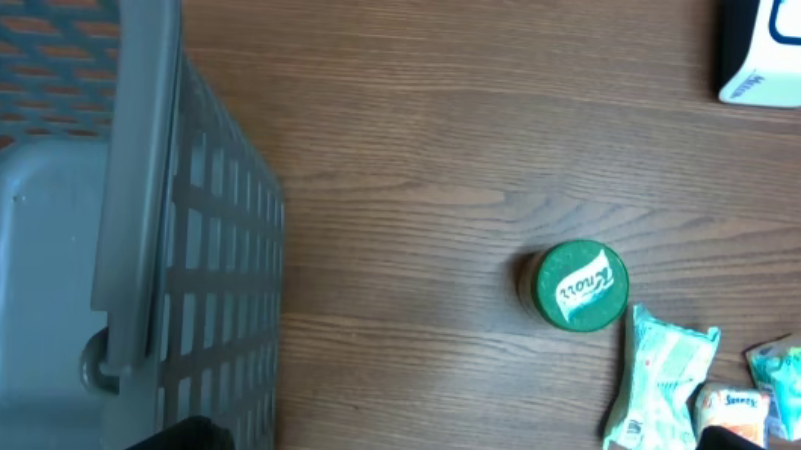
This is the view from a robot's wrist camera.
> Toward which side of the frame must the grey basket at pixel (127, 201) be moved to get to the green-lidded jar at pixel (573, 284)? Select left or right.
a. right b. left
a
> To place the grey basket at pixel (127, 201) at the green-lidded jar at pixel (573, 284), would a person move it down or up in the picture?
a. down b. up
a
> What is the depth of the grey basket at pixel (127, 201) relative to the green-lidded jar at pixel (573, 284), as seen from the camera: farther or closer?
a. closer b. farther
a
